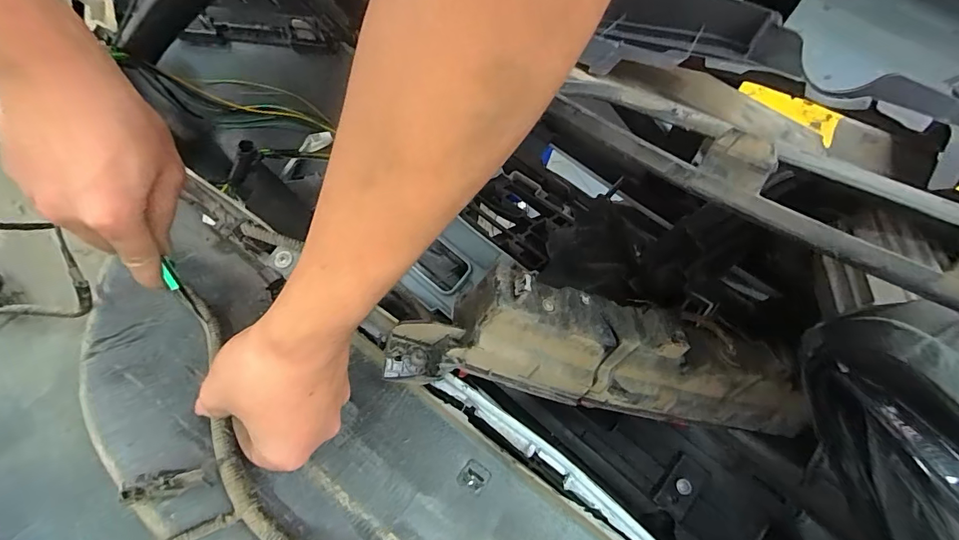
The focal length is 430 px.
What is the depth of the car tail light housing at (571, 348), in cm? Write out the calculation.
Edge pixels: (389, 334), (807, 399)
Actual span ≈ 31.7 cm
Apparent span = sqrt((807 - 389)^2 + (399 - 334)^2) = 423 px
Depth = focal length * actual span / apparent span = 430 * 31.7 / 423 = 32.2 cm
